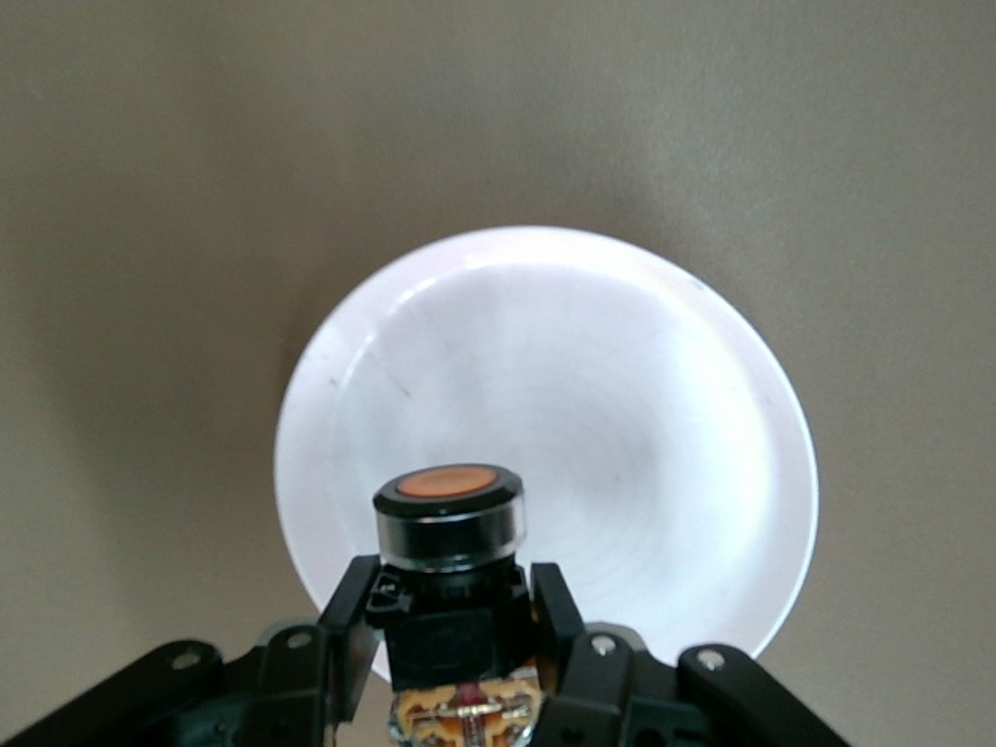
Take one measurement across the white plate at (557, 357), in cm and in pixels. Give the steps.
Physical size ≈ 18.0 cm
Edge pixels: (287, 393), (815, 477)
Size in the image = sqrt((815 - 287)^2 + (477 - 393)^2) = 535 px
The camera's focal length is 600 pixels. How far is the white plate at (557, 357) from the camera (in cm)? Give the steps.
Distance = focal length * physical size / size in the image = 600 * 18.0 / 535 = 20.2 cm
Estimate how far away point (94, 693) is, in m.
0.09
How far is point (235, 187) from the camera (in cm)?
22.0
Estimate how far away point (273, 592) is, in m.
0.26
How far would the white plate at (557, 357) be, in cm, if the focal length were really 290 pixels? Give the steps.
Distance = focal length * physical size / size in the image = 290 * 18.0 / 535 = 9.8 cm
